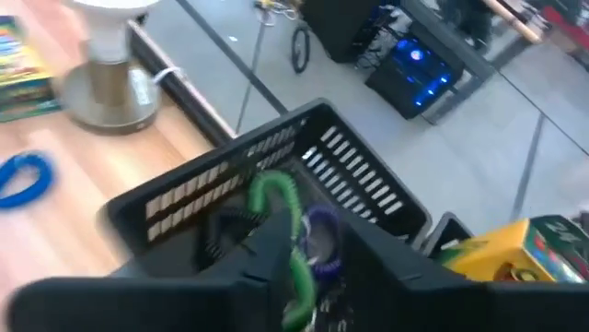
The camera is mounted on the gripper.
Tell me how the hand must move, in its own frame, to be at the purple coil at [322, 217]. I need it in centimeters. The hand-frame displacement from the fingertips to the purple coil at [322, 217] is 1.2 cm to the right, 5.4 cm down and 9.5 cm forward.
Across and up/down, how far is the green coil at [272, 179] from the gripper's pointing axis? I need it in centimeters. To center the green coil at [272, 179] on the tool axis, the gripper moves 2.4 cm to the left and 2.3 cm down.
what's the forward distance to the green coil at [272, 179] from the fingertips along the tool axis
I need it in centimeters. 9.1 cm in the pointing direction.
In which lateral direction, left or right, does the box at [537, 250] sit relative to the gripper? Right!
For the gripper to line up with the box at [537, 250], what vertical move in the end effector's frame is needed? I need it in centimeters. Estimate: 3.7 cm down.
